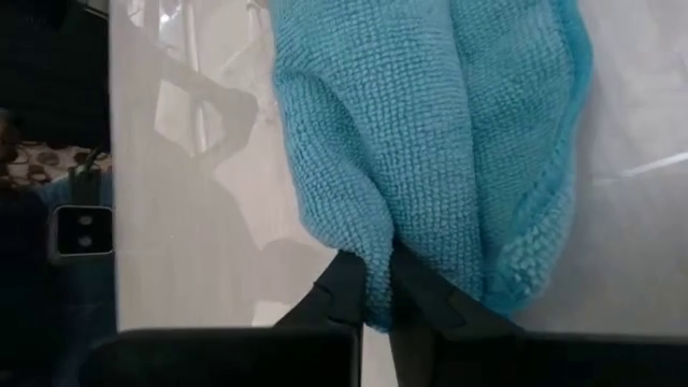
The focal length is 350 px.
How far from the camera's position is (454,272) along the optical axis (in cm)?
10.0

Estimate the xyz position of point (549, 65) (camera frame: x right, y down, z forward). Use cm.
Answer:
(5.9, -3.8, 10.0)

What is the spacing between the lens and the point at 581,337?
0.04m

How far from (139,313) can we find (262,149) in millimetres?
193

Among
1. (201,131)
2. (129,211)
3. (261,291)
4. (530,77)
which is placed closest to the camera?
(530,77)

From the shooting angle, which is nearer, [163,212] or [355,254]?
[355,254]

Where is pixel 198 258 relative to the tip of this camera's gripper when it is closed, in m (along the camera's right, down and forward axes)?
(-0.108, 0.024, 0.119)

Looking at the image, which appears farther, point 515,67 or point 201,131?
point 201,131

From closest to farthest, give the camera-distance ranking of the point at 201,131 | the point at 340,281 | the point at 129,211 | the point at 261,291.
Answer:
the point at 340,281 → the point at 261,291 → the point at 201,131 → the point at 129,211

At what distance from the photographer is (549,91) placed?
101 millimetres

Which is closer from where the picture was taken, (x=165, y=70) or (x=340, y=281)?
(x=340, y=281)

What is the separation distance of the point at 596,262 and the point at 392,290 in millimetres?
56

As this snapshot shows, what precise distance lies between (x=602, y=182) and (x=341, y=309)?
80 millimetres

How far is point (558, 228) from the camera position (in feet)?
0.31

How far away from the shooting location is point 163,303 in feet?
0.83

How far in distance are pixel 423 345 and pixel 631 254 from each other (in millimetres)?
63

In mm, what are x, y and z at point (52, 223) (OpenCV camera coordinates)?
(-252, 24, 294)

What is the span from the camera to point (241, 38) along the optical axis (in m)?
0.22

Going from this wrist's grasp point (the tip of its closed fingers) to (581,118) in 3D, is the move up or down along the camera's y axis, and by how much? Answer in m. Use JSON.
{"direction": "up", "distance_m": 0.040}

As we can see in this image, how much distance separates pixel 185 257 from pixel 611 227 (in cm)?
23.6

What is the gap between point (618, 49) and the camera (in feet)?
0.31

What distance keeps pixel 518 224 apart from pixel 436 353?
56 millimetres

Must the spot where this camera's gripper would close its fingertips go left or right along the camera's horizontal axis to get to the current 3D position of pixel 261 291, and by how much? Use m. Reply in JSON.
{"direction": "left", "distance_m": 0.055}

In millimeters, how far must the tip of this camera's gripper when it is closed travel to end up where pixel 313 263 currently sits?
59

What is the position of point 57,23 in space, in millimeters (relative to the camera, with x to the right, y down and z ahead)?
(-502, -298, 597)

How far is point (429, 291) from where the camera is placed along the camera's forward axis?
0.237 feet

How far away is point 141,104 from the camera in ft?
1.03
